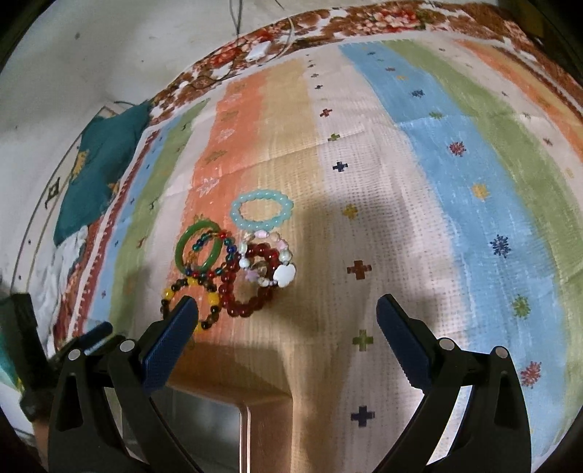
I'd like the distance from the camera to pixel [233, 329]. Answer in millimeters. approximately 193 mm
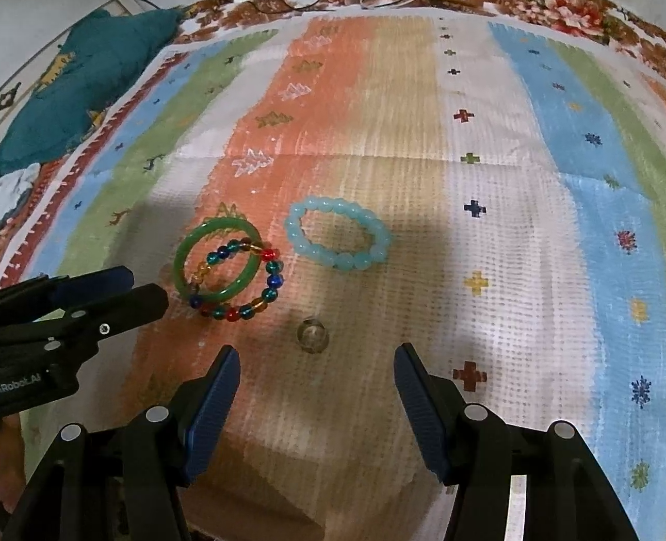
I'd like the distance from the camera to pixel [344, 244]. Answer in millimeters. approximately 213 mm
